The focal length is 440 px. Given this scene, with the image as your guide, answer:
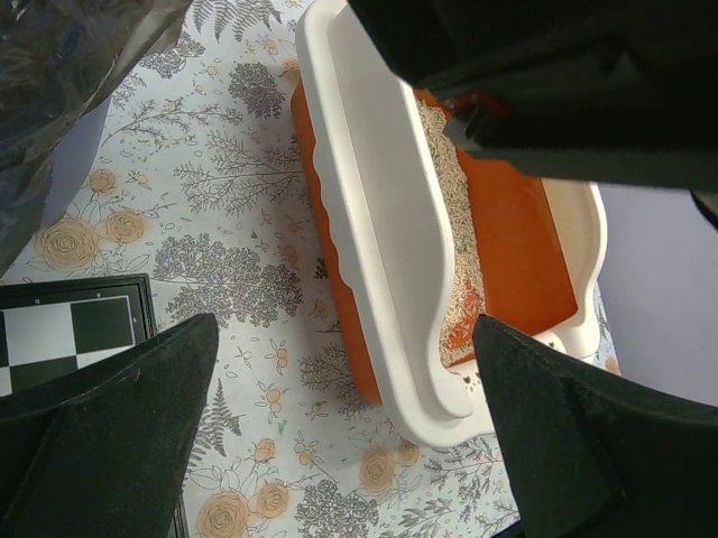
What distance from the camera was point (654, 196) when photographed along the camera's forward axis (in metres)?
0.684

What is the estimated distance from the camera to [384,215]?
1.058 ft

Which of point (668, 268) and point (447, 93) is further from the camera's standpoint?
point (668, 268)

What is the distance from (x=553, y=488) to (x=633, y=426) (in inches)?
1.35

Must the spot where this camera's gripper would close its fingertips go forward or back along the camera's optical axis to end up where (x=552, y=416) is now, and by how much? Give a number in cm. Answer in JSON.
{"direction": "back", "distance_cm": 5.6}

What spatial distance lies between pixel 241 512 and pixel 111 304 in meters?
0.187

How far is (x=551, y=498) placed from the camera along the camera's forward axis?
9.4 cm

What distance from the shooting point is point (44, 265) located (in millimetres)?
307

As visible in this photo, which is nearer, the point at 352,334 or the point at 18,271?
the point at 18,271

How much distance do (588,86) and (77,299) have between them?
0.324 metres

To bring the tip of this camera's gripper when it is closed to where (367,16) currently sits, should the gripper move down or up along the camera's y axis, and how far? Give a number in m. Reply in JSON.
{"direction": "up", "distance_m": 0.069}

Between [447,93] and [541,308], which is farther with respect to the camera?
[541,308]

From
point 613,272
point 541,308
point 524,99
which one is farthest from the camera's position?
point 613,272

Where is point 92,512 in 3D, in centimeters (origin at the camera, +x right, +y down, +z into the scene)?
(-4.7, 4.4, 7.9)

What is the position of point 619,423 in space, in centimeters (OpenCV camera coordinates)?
(4.4, 2.4, 7.0)

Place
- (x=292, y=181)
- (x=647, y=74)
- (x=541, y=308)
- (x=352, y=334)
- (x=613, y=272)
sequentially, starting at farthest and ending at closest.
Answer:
(x=613, y=272)
(x=541, y=308)
(x=292, y=181)
(x=352, y=334)
(x=647, y=74)

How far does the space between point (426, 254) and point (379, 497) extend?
0.811ft

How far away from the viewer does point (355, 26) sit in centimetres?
32.9

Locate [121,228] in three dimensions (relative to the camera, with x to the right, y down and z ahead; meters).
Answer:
(-0.178, -0.035, 0.340)

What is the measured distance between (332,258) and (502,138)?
33.5 centimetres

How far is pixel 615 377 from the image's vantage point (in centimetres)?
9.1

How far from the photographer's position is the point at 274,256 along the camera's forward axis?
40.6 cm

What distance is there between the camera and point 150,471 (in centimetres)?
10.1

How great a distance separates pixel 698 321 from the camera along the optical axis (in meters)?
0.648

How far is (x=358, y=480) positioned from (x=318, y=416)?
0.235 ft

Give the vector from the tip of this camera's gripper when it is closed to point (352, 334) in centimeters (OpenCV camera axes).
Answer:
(0.4, 3.8, 25.1)

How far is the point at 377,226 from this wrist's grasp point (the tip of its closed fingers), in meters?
0.187
